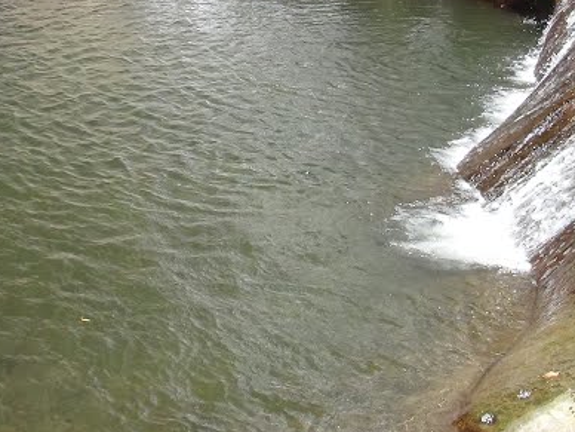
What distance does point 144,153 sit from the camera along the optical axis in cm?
965

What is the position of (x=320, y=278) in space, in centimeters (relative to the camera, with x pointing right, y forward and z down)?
(26, 737, 49)

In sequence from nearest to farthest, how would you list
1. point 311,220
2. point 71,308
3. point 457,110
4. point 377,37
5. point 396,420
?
point 396,420 < point 71,308 < point 311,220 < point 457,110 < point 377,37

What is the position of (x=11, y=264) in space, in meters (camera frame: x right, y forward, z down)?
(-2.29, 7.45, 0.40)

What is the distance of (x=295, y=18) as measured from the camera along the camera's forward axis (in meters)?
15.3

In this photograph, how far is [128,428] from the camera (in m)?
5.71

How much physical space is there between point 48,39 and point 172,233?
6.97 m

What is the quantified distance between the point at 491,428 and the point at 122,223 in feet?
13.1

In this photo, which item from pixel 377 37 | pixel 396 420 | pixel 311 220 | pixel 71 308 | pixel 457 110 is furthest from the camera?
pixel 377 37

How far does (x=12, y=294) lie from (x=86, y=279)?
60cm

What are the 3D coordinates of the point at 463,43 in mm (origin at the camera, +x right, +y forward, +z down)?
(2648, 13819, -2615)

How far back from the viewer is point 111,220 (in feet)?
26.9

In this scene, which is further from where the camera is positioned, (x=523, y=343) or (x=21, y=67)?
(x=21, y=67)

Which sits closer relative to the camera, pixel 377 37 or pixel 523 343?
pixel 523 343

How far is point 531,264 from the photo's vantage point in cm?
742

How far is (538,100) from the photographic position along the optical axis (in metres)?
9.46

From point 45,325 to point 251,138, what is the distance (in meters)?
4.00

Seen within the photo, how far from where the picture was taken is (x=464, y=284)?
7.27m

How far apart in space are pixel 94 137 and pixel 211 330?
4.12 metres

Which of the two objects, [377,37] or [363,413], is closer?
[363,413]

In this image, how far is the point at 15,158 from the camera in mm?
9467

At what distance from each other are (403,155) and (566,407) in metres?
4.72

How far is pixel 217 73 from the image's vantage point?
12.2 m
